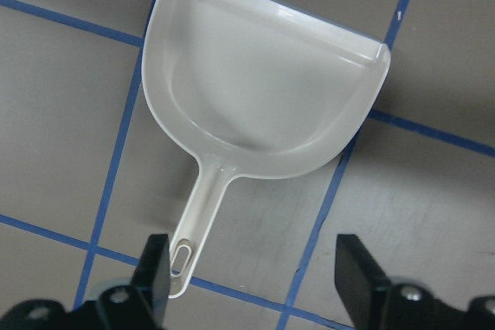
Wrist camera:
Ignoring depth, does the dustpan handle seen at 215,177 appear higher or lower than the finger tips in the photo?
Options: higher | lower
higher
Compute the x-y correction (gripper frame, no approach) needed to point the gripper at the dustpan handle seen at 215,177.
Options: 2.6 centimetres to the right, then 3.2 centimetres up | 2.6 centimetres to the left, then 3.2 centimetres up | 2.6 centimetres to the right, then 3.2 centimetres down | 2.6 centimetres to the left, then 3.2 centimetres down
2.6 centimetres to the left, then 3.2 centimetres down
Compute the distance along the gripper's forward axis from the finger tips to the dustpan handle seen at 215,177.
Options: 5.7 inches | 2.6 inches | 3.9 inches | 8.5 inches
8.5 inches
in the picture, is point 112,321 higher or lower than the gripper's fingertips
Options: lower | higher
lower
